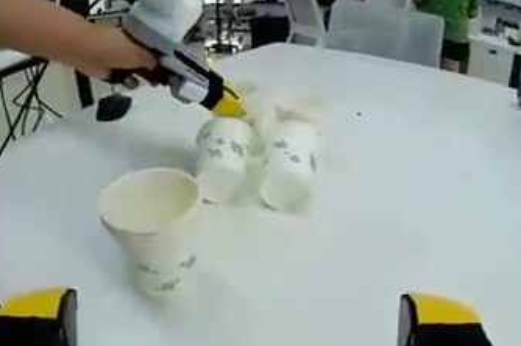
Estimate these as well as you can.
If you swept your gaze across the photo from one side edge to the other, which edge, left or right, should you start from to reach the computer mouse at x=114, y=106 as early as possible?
Left.

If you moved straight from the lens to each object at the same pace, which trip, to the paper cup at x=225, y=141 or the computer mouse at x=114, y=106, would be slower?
The computer mouse.

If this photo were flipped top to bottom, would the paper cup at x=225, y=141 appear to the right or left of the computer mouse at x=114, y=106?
Right.

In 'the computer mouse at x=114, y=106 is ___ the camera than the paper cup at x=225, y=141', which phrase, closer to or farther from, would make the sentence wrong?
Closer to.

